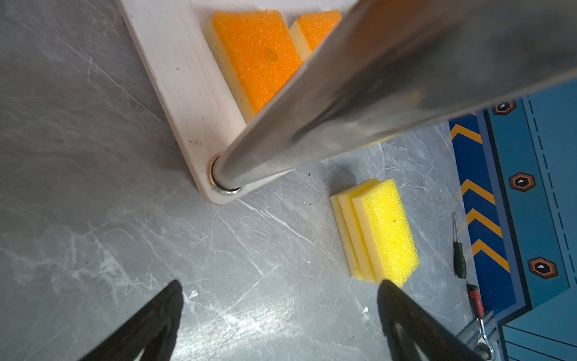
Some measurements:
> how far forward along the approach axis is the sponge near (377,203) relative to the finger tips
Approx. 5.9 inches
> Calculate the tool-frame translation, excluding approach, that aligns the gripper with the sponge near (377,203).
4.7 inches to the right; 2.1 inches down
